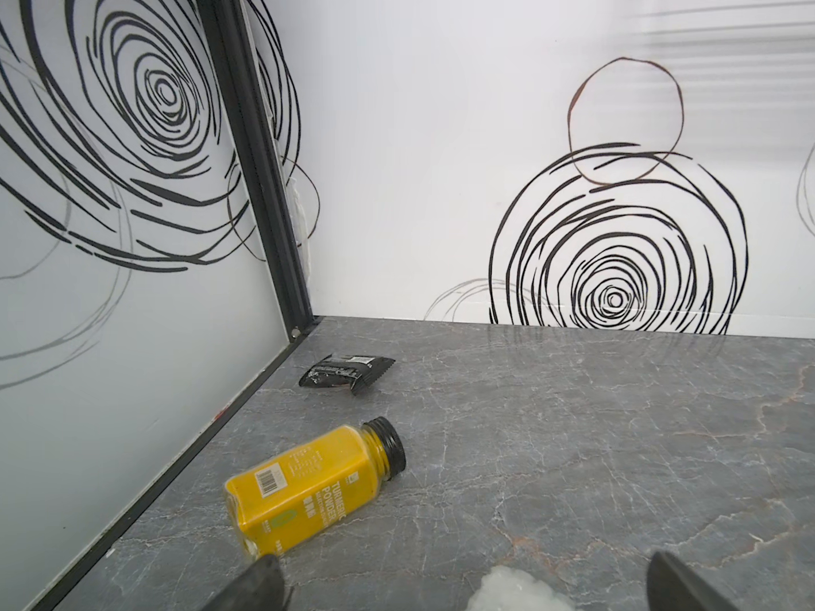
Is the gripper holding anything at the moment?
Nothing visible in its grip
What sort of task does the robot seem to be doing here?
Possibly picking up tabletop objects
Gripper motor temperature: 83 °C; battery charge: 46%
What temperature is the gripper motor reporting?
The gripper motor is reporting 83 °C.
Should the hand be moved left or right to match up with the yellow spice jar at (x=313, y=486)?
My answer: left.
The yellow spice jar at (x=313, y=486): still ahead of the fingertips after they advance 20 cm in the direction they face?
no
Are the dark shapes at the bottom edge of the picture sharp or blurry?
Blurry
